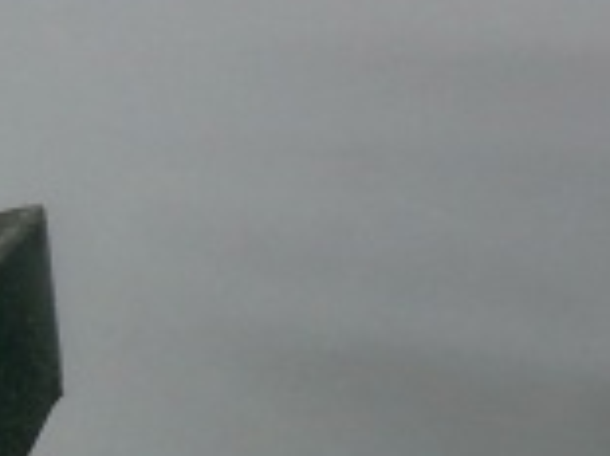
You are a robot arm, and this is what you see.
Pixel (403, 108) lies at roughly 15.8 cm from the camera.
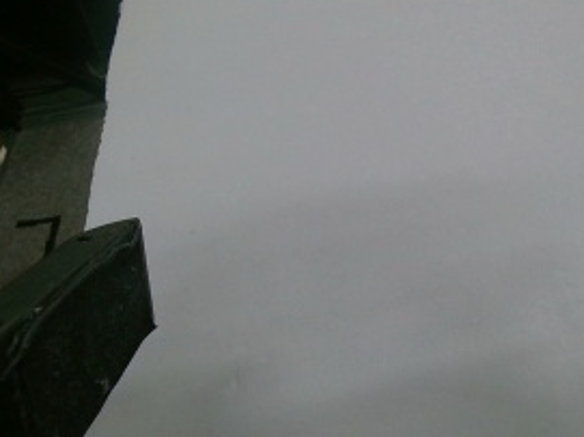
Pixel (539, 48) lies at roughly 20.6 cm from the camera.
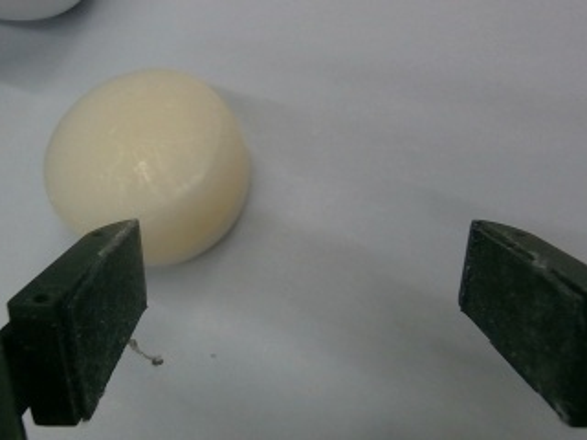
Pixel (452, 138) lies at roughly 14.7 cm from the camera.
